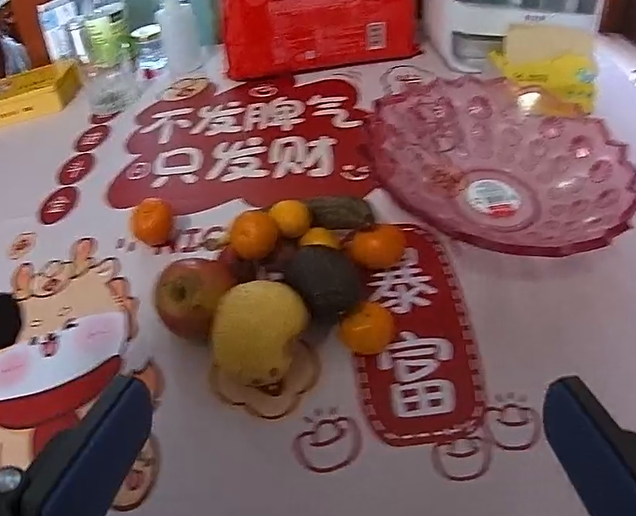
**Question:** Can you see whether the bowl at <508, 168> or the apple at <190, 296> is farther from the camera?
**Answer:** the bowl

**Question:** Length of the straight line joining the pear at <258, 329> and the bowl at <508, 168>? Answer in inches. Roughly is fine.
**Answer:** about 13 in

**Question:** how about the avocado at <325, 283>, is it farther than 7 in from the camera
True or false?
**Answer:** true

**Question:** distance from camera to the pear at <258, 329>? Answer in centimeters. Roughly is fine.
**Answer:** about 30 cm

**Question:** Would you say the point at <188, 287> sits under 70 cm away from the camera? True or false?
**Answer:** true

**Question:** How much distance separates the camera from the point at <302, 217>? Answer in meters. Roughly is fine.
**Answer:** about 0.39 m

